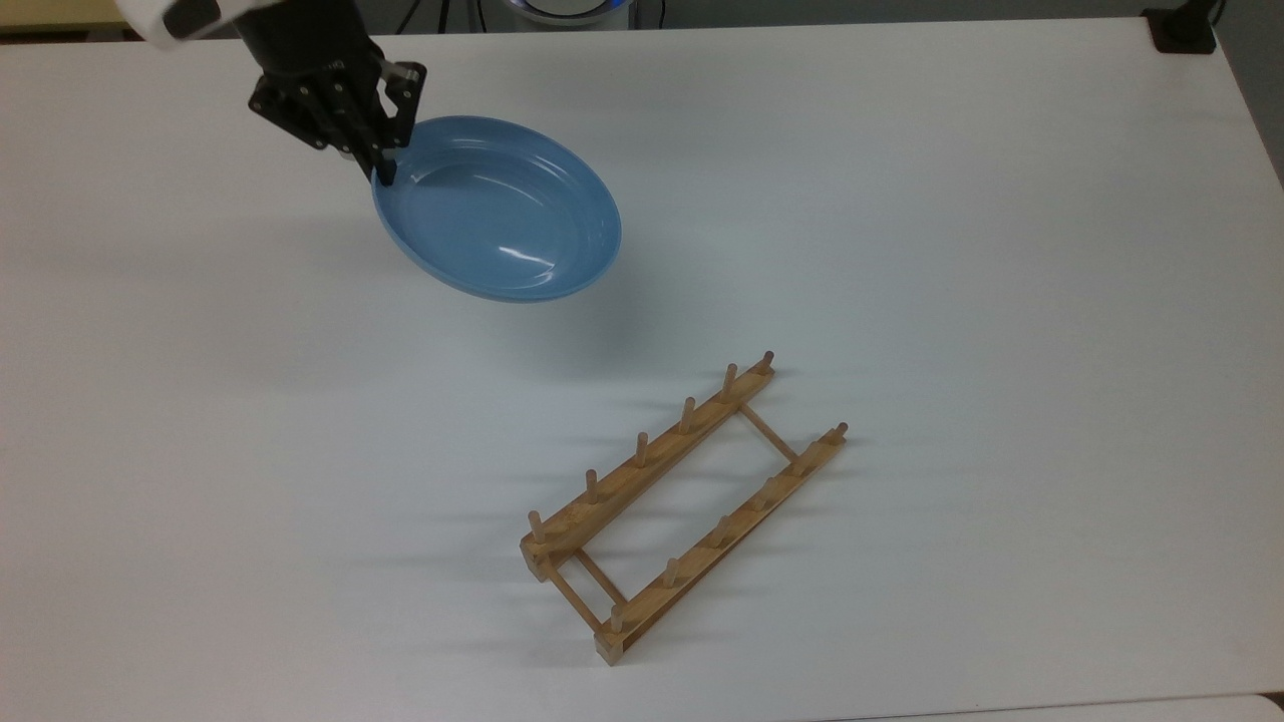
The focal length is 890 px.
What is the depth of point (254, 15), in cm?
54.3
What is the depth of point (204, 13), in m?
0.51
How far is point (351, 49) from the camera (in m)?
0.58
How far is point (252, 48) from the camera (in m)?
0.56
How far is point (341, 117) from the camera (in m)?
0.64
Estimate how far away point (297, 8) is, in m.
0.54
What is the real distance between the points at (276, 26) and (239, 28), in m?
0.03
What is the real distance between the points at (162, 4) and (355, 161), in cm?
19.7
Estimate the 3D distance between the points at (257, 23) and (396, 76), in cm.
9.6
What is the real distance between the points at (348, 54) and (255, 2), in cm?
7.0
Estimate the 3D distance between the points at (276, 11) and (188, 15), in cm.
5.5
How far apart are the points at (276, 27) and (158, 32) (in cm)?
6.7
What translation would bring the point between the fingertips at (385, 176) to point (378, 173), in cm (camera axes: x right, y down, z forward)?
0.0, 0.2, -1.9
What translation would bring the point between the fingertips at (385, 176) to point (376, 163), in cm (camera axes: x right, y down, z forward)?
0.1, -0.4, -2.7
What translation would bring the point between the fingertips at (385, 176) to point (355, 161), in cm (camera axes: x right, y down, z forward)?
-1.6, -0.7, -2.2
